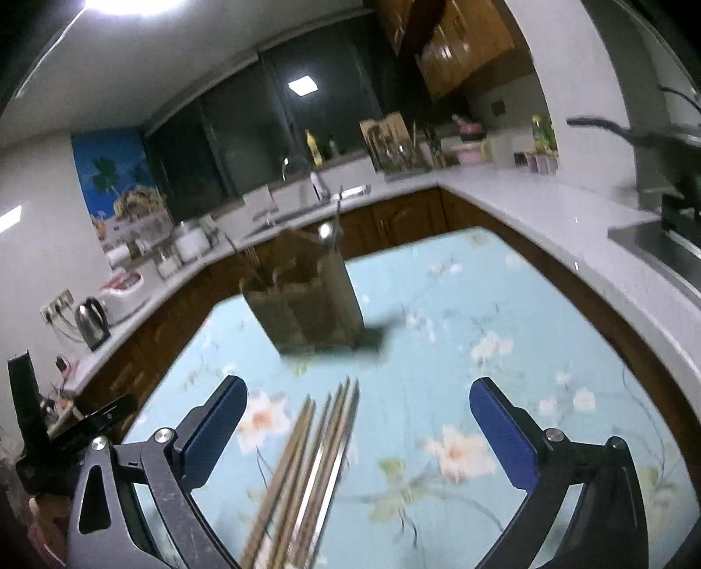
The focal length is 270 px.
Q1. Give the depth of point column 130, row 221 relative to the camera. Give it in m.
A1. Estimated at 1.53 meters.

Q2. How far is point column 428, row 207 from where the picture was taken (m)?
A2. 1.26 meters or so.

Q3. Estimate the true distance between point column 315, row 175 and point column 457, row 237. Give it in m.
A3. It's about 1.32 meters.

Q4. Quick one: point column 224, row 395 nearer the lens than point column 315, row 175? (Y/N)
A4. Y

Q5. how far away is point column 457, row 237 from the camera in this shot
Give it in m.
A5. Close to 0.61 meters.

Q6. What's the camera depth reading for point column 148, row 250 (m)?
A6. 1.58 meters or so.

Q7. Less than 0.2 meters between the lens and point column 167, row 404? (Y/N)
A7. N

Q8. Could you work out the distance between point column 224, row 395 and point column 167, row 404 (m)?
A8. It's about 0.48 meters.

